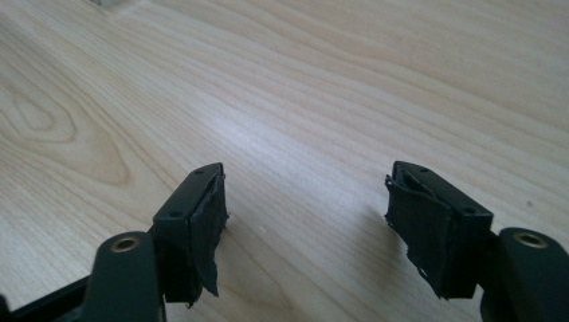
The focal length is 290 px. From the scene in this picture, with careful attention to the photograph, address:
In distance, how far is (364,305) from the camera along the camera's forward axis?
0.312ft

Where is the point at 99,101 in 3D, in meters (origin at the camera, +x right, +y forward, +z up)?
(-0.088, 0.139, 0.029)

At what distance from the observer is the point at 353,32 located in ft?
0.557

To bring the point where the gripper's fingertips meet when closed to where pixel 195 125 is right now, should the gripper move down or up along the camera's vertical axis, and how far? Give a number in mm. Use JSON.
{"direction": "up", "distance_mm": 25}

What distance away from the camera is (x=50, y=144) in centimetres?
12.6

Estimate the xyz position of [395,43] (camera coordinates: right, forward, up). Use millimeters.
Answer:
(64, 165, 68)

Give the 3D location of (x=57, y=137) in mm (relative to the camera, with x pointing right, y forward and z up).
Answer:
(-100, 128, 11)

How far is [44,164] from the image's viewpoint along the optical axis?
12.0cm

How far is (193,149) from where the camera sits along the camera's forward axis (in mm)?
125

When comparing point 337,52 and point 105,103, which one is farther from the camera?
point 337,52

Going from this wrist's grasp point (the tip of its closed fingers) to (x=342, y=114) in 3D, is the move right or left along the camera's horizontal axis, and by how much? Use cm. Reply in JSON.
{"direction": "right", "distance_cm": 1.9}

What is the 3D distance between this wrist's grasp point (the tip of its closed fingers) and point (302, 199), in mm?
7

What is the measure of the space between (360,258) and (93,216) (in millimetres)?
100

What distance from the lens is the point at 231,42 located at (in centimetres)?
16.4

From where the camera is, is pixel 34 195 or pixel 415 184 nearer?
pixel 415 184

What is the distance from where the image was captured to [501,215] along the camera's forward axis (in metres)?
0.112

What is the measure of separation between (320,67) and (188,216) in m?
0.115

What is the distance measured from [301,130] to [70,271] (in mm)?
101

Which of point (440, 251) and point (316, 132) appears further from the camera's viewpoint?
point (316, 132)

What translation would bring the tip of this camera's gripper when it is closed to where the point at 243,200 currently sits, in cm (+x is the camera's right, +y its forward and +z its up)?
(-2.5, 0.1, -0.7)

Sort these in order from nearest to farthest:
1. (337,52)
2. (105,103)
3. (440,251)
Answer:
1. (440,251)
2. (105,103)
3. (337,52)

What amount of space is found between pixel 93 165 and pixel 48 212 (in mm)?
23

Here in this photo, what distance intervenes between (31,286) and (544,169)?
200 millimetres

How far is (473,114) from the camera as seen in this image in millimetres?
139

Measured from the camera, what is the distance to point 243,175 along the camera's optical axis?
11.9cm

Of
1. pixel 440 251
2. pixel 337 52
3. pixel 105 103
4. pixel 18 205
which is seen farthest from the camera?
pixel 337 52

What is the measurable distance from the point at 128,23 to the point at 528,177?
221 millimetres
